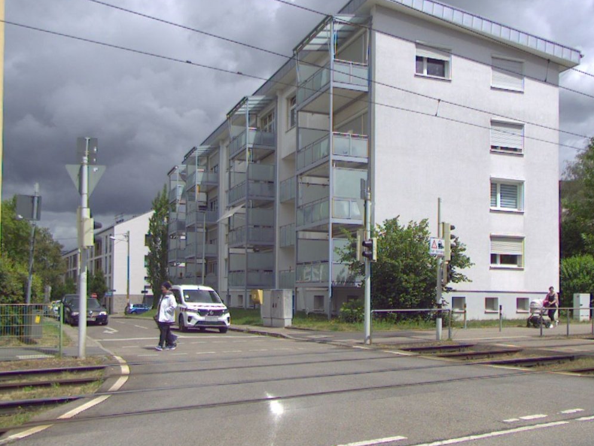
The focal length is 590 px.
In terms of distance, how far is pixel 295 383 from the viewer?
27.0 ft

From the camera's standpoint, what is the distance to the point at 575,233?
39321 millimetres

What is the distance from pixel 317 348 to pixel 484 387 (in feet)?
17.6

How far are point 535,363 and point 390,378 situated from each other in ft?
11.9

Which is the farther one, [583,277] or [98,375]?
[583,277]

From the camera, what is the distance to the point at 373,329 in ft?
62.1

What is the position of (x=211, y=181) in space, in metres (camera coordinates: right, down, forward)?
(-7.21, -3.35, 49.49)

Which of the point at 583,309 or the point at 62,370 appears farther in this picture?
the point at 583,309

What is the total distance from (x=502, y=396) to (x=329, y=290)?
2158 cm

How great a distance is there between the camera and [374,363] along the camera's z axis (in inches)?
429

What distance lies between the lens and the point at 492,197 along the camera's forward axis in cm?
2906

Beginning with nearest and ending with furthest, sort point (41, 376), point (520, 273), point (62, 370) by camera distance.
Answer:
point (41, 376)
point (62, 370)
point (520, 273)

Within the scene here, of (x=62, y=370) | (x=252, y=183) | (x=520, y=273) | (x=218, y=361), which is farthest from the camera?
(x=252, y=183)

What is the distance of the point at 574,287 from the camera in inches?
1148

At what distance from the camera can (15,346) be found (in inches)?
501

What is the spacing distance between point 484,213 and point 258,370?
69.9 feet

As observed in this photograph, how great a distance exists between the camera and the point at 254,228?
36.0 metres

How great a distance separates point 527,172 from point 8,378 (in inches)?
1042

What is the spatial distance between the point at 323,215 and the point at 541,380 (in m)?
17.1

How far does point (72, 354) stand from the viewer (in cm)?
1143

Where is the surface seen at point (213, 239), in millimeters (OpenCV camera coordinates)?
(-6902, 1301, 48102)

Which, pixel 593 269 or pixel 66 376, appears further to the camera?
pixel 593 269

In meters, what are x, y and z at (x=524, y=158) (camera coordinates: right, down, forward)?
(10.87, -2.93, 29.69)
